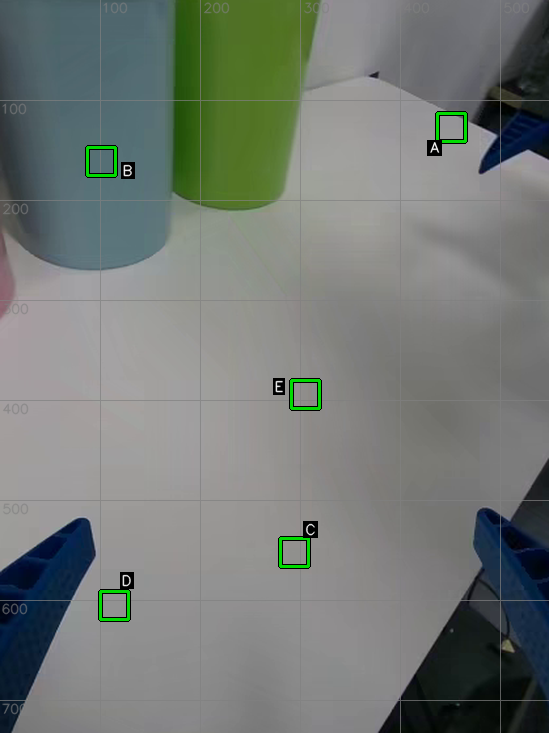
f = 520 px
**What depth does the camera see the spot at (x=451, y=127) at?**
84.7 cm

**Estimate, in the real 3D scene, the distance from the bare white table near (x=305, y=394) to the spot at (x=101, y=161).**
23.2 cm

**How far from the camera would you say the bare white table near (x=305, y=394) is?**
41.3 cm

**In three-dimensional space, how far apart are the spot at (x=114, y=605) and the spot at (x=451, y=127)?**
85.8 cm

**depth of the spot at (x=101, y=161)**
38.5 cm

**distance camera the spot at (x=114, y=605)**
28.8 cm

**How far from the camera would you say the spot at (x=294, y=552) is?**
33.1 cm

